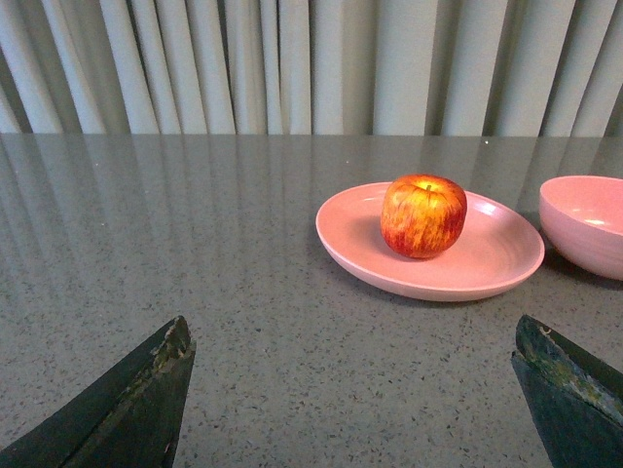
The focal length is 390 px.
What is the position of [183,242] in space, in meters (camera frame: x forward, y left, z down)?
(0.372, 0.123, 0.003)

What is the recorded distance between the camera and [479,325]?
0.888 ft

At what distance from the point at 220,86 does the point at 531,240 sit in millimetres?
555

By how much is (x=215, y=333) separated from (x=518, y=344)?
206 millimetres

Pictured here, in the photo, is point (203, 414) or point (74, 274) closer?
point (203, 414)

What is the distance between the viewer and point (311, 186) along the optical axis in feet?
1.636

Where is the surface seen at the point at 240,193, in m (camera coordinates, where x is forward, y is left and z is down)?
(0.477, 0.086, -0.056)

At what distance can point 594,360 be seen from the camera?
0.080 m

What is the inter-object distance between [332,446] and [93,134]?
0.740 m

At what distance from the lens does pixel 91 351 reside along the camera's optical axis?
0.247 metres

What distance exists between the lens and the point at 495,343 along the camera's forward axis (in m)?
0.255

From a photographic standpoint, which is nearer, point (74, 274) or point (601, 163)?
point (74, 274)

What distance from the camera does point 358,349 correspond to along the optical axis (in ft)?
0.821

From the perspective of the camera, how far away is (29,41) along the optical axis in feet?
2.123

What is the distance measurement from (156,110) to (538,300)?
2.210 ft

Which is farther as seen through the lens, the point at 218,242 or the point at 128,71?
the point at 128,71

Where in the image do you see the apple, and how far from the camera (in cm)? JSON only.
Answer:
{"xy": [422, 214], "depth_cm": 30.2}

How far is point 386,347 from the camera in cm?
25.1
